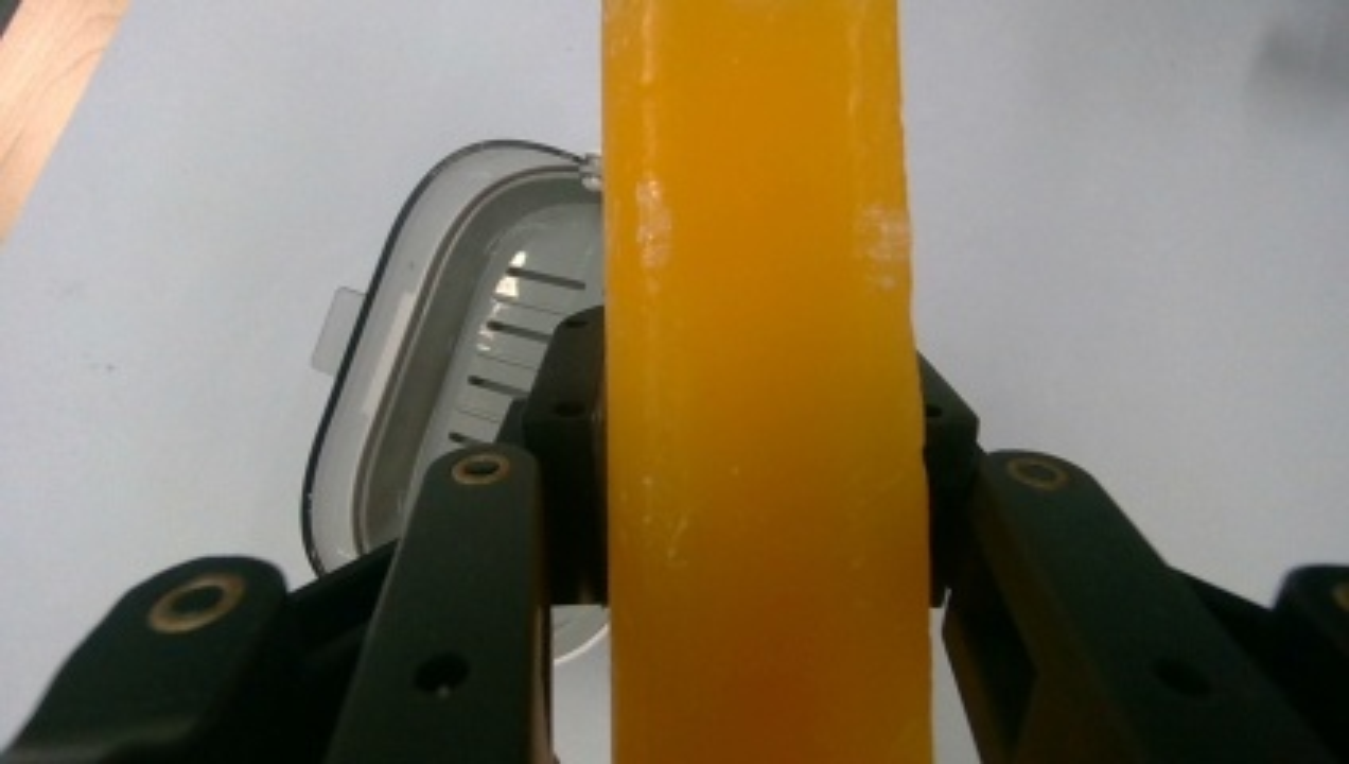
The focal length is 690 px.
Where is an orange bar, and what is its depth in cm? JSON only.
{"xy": [765, 402], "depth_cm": 7.4}
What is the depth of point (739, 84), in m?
0.077
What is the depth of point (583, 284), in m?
0.191
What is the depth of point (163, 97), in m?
0.241
